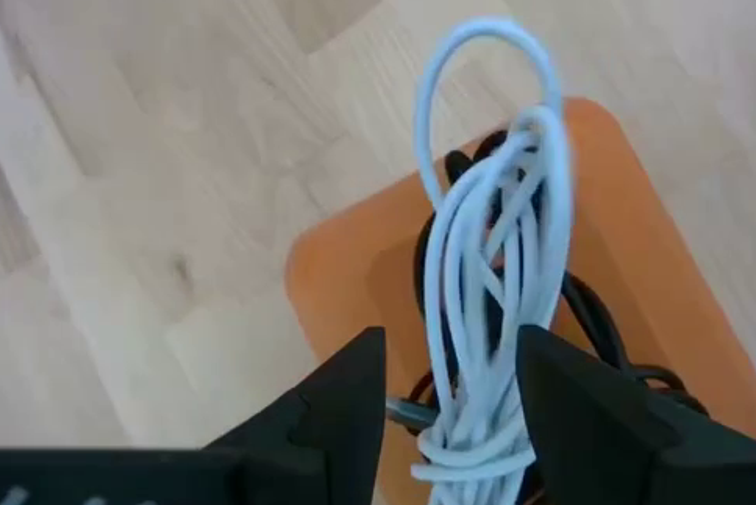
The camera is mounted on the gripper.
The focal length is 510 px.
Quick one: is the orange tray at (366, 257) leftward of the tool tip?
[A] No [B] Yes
B
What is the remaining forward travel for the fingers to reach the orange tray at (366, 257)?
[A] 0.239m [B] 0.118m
B
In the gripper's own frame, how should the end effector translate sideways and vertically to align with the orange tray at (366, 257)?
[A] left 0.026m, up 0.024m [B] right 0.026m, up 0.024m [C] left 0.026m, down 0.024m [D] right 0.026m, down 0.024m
C
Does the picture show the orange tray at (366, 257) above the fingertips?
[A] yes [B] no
A
